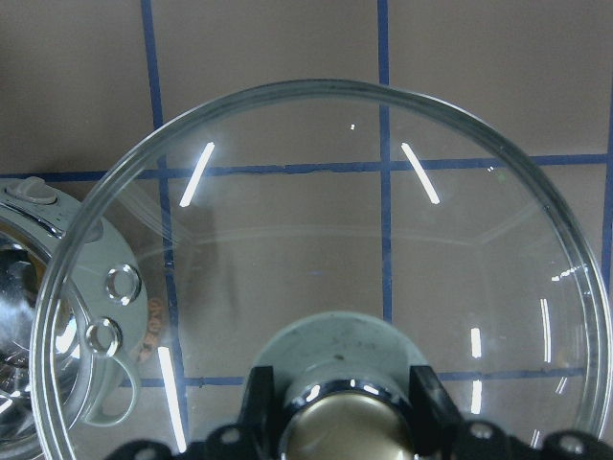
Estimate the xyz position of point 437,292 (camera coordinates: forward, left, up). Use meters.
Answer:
(0.486, -0.142, -0.067)

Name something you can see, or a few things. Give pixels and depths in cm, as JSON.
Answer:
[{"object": "pot", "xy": [29, 278], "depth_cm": 43.9}, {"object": "lid", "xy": [383, 241], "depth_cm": 47.8}]

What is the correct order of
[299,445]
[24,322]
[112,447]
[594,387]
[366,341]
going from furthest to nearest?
[112,447]
[24,322]
[594,387]
[366,341]
[299,445]

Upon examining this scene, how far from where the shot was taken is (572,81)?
0.450 meters

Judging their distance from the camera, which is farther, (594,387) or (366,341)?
(594,387)

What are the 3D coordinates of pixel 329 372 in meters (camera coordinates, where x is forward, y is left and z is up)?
(0.137, -0.007, -0.043)

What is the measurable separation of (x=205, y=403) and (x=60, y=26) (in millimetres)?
432

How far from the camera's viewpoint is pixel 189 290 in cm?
49.1

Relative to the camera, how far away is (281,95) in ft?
0.607

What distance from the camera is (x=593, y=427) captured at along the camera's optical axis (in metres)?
0.192

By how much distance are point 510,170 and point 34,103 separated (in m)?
0.470

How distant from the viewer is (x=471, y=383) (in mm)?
499

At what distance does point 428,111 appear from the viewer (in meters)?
0.193

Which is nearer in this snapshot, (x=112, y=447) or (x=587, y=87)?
(x=587, y=87)

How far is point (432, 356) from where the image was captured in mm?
499

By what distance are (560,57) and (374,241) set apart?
0.264m

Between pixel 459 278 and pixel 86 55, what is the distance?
0.454 metres

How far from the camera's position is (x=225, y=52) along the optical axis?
1.477ft
